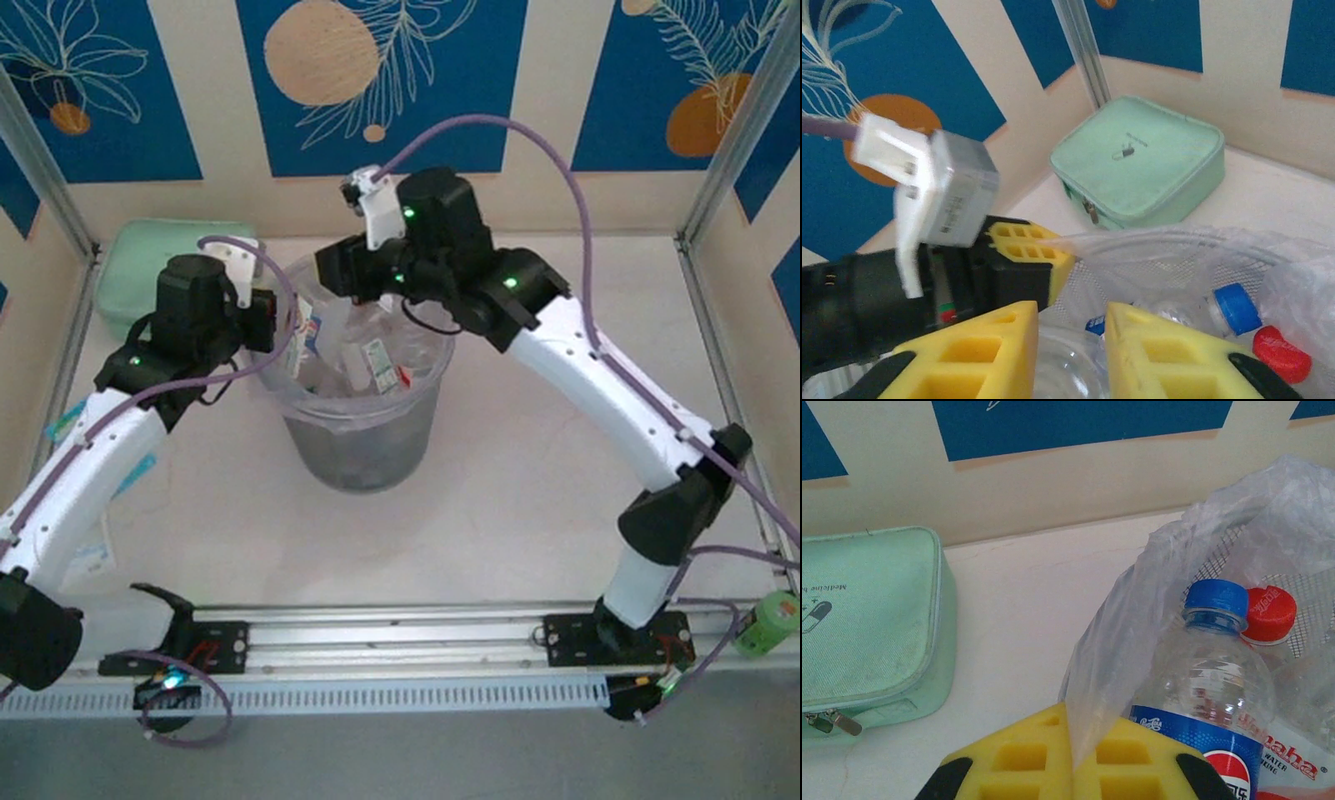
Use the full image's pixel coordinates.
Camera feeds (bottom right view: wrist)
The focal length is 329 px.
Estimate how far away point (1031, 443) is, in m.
0.444
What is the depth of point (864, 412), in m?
0.363
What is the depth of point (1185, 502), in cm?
61.7
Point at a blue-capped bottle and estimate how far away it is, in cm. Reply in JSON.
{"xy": [1210, 692], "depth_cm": 13.8}
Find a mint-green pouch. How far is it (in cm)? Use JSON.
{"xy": [868, 617], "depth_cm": 33.7}
